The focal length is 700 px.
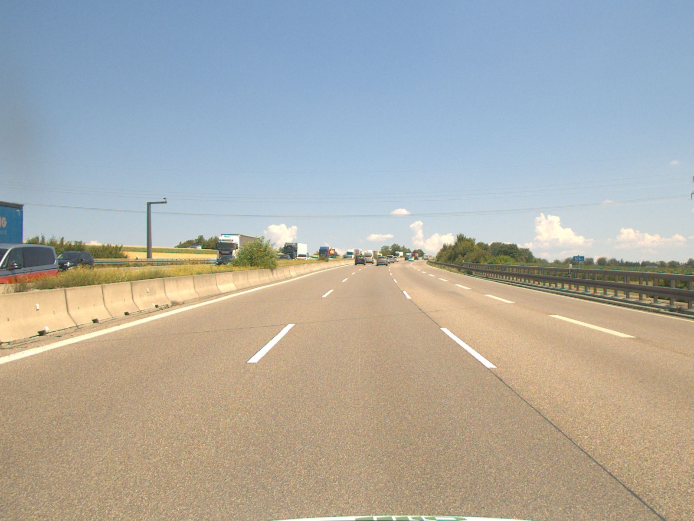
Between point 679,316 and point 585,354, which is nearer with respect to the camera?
point 585,354

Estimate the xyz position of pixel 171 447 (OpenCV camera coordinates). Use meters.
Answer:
(-1.41, 1.43, 5.69)

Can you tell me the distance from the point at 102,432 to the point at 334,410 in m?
2.20

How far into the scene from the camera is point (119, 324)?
15.9 m

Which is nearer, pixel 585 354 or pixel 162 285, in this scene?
pixel 585 354

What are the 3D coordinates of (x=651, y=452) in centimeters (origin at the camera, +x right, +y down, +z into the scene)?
(250, 150, 566)

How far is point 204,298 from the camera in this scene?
83.1 feet

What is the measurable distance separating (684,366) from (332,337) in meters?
6.43

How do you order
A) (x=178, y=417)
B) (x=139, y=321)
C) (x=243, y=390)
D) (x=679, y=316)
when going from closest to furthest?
(x=178, y=417), (x=243, y=390), (x=139, y=321), (x=679, y=316)

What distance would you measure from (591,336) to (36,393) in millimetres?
10769

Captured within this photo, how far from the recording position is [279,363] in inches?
404

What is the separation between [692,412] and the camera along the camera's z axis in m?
7.22

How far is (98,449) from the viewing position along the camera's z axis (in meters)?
5.62

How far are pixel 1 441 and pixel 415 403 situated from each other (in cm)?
392

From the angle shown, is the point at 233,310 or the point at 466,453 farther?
the point at 233,310

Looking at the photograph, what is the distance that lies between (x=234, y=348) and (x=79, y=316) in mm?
4471

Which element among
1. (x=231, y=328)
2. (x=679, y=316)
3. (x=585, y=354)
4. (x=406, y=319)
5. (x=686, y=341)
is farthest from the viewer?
(x=679, y=316)

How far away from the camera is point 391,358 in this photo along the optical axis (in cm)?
1090

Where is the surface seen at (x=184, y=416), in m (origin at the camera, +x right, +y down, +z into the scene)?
(-1.57, 1.44, 6.86)

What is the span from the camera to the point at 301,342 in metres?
13.0

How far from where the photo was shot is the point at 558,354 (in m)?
11.7

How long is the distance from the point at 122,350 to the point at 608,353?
8.07 meters

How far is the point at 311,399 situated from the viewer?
7.76 m
